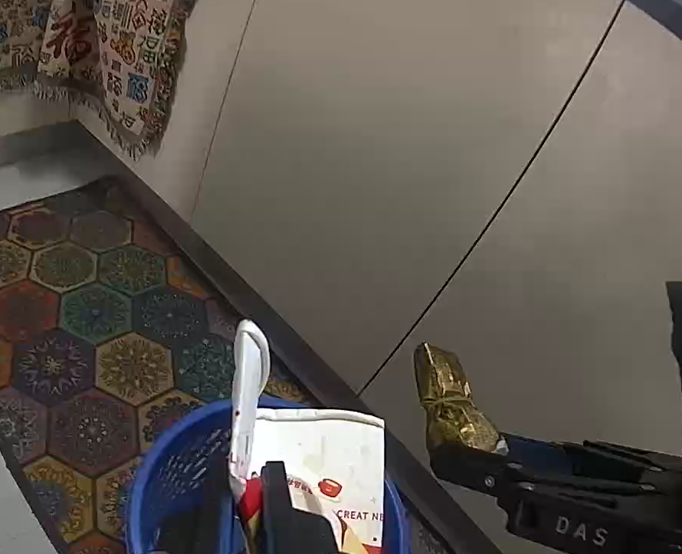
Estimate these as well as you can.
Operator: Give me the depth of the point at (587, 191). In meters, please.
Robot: Maybe 0.410 meters.
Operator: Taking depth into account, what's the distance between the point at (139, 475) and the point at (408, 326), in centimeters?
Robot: That's roughly 37.3 centimeters.
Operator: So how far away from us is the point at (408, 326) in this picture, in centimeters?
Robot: It's about 58.9 centimeters away.
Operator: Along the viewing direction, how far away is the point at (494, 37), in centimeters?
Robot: Its depth is about 41.2 centimeters.
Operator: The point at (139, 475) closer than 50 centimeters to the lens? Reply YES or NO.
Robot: YES
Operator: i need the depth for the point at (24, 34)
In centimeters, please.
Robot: Around 66.9 centimeters.
